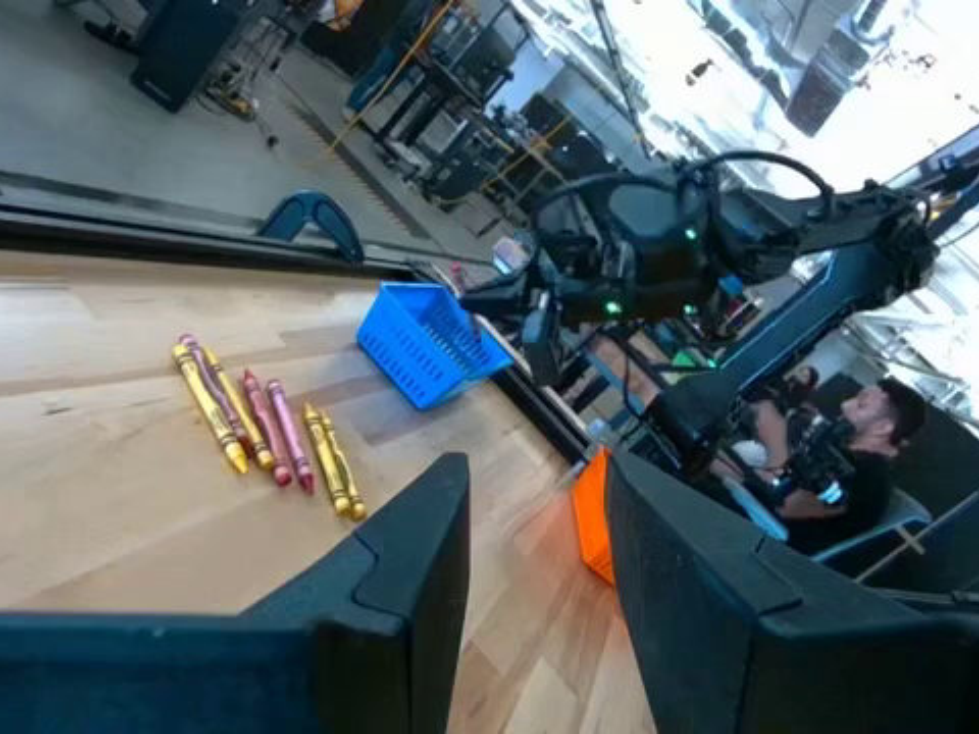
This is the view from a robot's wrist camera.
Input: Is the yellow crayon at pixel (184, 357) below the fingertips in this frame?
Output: no
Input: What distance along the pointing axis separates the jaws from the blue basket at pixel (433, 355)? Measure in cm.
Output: about 42.6 centimeters
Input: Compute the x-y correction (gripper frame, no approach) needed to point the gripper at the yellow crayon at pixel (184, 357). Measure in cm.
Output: 18.4 centimeters left, 6.5 centimeters down
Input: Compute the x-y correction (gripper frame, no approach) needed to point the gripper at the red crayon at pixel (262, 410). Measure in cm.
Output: 14.5 centimeters left, 10.1 centimeters down
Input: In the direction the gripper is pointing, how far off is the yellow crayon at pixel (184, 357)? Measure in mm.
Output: about 261 millimeters
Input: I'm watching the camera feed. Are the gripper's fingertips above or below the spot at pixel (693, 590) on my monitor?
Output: above
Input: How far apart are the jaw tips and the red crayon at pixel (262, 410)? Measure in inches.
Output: about 12.6 inches
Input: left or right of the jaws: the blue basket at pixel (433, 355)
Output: left
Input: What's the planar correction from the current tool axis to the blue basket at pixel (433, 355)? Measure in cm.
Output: 5.5 centimeters left, 11.9 centimeters down
